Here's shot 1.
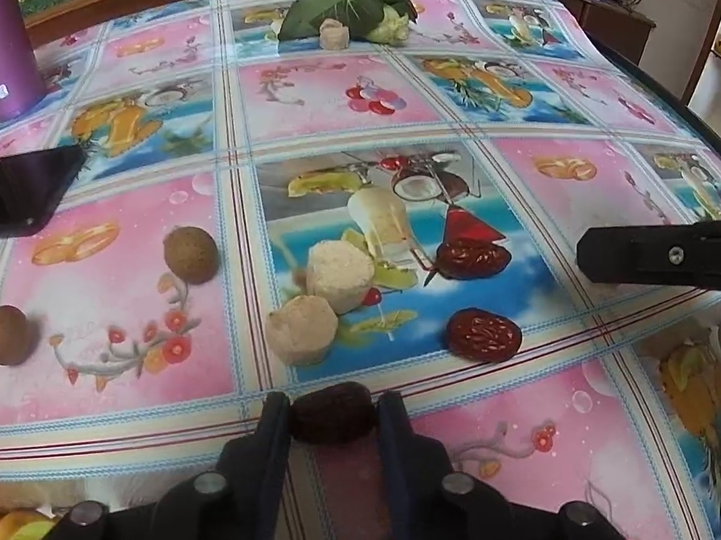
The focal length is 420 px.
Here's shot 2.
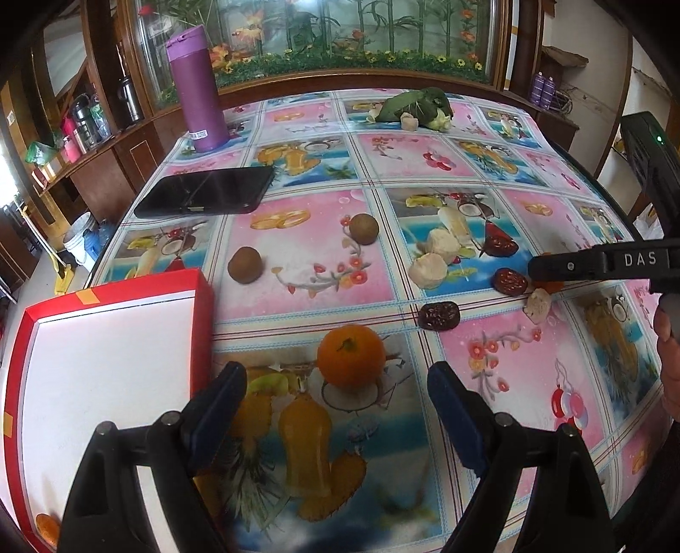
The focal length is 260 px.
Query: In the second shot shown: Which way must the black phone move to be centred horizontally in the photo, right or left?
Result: right
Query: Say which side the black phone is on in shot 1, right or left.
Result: left
